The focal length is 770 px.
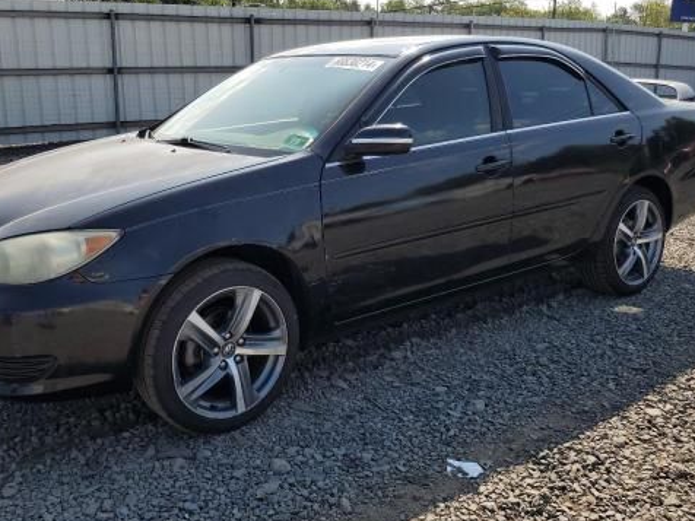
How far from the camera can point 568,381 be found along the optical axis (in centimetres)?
379

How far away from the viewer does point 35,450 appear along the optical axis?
3.07 m

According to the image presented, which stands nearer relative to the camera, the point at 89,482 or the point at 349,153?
the point at 89,482

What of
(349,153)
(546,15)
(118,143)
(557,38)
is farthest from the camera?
(546,15)

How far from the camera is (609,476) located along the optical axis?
2948 millimetres

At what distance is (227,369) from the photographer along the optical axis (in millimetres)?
3168

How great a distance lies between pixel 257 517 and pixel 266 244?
3.53ft

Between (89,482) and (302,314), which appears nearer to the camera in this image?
(89,482)

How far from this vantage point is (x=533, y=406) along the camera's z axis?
3530 mm

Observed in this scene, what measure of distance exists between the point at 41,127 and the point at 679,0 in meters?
20.2

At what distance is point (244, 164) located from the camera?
3.30m

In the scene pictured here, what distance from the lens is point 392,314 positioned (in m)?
3.76

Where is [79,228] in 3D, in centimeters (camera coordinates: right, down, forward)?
(-100, -12, 282)

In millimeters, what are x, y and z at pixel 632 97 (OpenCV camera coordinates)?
(1820, -1045, 4966)

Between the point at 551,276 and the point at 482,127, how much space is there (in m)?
1.74

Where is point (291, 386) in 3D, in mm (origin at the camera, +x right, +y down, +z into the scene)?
(-270, 600, 3691)

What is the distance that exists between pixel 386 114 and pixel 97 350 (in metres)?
1.73

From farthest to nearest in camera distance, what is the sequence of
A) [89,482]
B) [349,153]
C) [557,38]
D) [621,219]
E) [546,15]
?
[546,15], [557,38], [621,219], [349,153], [89,482]

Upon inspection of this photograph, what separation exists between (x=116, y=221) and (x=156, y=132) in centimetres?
153

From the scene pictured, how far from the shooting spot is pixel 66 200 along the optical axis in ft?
9.94

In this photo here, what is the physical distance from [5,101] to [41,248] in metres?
10.7

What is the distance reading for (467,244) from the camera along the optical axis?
3.95 metres
